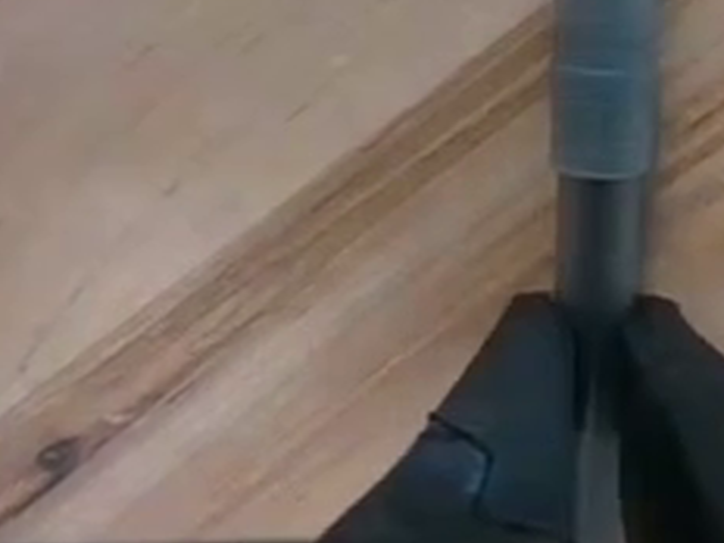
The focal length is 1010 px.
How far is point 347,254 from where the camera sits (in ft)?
0.334

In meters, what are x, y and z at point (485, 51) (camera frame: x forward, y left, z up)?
(0.093, -0.012, 0.021)

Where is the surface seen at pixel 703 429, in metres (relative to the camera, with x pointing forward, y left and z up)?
(0.073, -0.025, -0.012)

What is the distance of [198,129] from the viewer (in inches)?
3.83

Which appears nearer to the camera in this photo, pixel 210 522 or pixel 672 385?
pixel 672 385

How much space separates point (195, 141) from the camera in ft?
0.321

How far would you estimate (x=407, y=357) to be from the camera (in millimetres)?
106

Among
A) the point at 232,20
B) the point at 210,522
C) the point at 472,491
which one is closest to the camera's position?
the point at 472,491

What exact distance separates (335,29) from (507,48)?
0.052 feet

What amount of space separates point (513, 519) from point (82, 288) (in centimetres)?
5.7

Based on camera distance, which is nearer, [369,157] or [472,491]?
[472,491]

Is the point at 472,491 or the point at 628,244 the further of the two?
the point at 628,244

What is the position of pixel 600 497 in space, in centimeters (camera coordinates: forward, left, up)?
(9.8, -2.3, -2.2)

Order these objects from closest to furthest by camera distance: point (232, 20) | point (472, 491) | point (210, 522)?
point (472, 491), point (232, 20), point (210, 522)

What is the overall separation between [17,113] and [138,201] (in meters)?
0.013

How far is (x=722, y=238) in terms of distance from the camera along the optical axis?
0.326ft

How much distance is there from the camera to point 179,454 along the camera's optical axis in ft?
0.365

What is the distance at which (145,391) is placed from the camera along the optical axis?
10.9cm

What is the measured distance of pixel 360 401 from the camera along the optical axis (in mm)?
108

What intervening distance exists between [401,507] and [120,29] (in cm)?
5.2

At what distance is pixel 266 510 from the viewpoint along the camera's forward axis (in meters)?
0.114
